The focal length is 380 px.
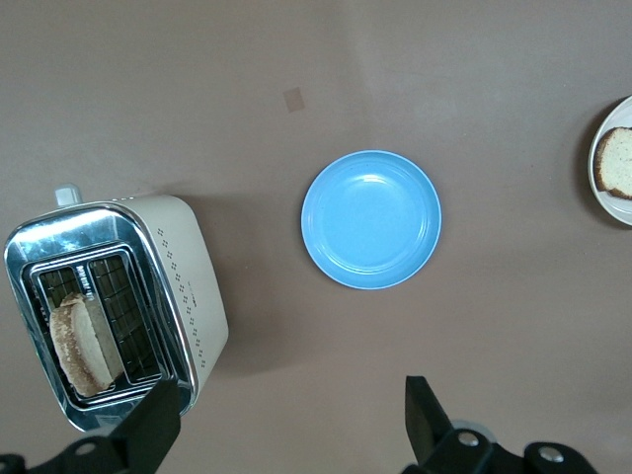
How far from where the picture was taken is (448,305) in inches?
23.25

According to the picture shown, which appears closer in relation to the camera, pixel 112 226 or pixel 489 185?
pixel 112 226

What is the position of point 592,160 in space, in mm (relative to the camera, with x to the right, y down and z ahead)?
(392, -116, 544)

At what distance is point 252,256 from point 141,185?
18.9 centimetres

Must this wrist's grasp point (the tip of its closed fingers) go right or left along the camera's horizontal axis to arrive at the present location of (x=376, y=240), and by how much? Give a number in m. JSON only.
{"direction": "right", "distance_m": 0.095}

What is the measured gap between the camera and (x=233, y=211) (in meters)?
0.56

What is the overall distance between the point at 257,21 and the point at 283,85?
0.09 metres

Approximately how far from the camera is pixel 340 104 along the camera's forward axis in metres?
0.54

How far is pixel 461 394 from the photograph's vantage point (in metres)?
0.62

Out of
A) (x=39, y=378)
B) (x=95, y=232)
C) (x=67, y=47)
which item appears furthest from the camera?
(x=39, y=378)

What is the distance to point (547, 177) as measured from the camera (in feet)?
1.84

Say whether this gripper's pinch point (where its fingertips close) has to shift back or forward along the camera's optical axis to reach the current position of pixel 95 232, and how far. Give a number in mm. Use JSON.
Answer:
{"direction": "forward", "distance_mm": 213}

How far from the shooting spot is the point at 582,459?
95 mm

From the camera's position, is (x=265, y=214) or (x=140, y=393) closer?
(x=140, y=393)

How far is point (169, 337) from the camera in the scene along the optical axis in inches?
15.87

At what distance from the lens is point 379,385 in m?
0.61

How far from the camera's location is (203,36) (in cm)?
52.1

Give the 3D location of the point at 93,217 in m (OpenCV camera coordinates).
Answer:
(-0.223, -0.023, 0.375)

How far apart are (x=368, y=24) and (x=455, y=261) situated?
0.36 metres

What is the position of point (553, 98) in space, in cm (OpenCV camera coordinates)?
(33.6, -20.5, 54.3)

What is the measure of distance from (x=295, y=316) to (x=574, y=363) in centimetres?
45.5

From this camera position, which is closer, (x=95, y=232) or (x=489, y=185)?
(x=95, y=232)

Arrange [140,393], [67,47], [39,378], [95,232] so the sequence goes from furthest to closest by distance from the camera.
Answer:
1. [39,378]
2. [67,47]
3. [140,393]
4. [95,232]

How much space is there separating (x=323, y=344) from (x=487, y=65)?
47.2 centimetres

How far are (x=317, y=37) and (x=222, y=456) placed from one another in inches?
26.14

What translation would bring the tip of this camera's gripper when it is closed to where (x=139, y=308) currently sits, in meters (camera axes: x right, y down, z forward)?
(-0.177, 0.008, 0.233)

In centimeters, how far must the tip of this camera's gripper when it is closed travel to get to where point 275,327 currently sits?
43.6
